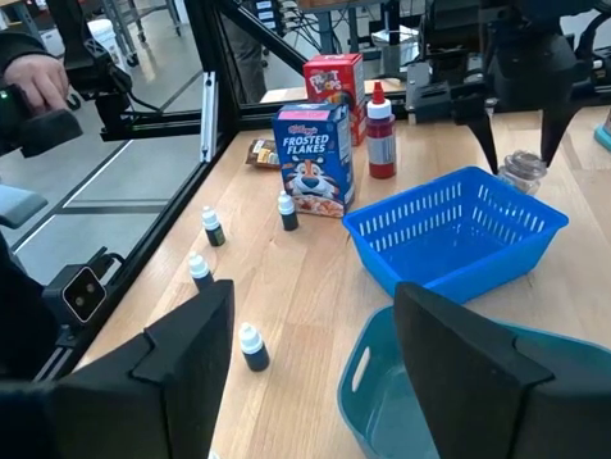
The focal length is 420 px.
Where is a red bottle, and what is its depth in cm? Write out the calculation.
Position in the image: (379, 110)
Opposite edges: (376, 82), (383, 177)
Apparent size = sqrt((383 - 376)**2 + (177 - 82)**2) = 95 px
Physical size ~ 11.5 cm
Depth = focal length * physical size / apparent size = 420 * 11.5 / 95 = 50.8 cm
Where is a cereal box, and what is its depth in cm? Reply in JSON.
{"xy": [311, 126], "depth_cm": 42.7}
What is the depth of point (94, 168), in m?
2.809
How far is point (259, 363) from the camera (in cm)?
33.8
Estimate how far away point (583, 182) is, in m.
0.450
